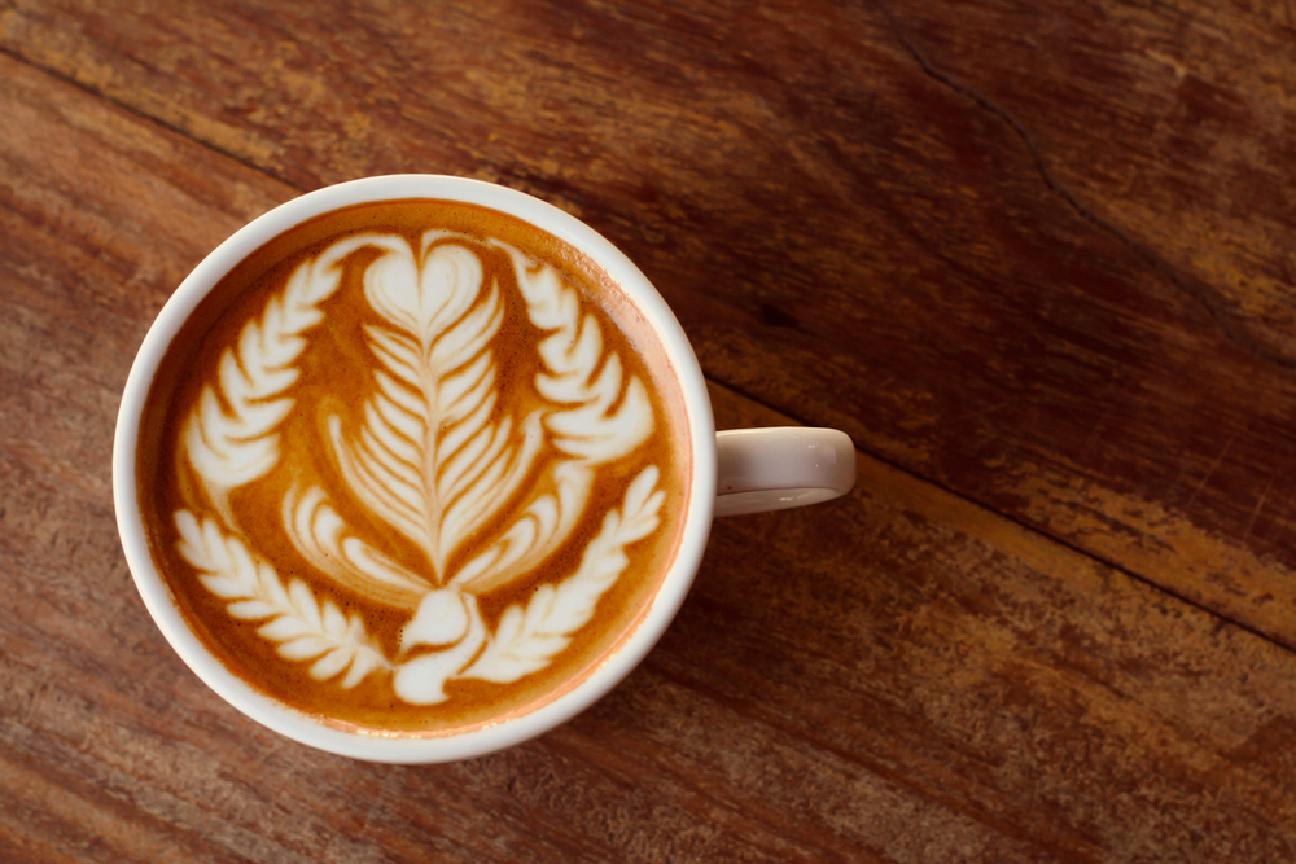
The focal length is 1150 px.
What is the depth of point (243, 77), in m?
0.245
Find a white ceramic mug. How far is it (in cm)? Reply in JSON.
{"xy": [714, 470], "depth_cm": 19.9}
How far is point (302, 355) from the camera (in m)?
0.205
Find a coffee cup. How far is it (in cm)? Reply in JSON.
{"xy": [429, 470], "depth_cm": 20.5}
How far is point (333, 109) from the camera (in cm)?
24.4
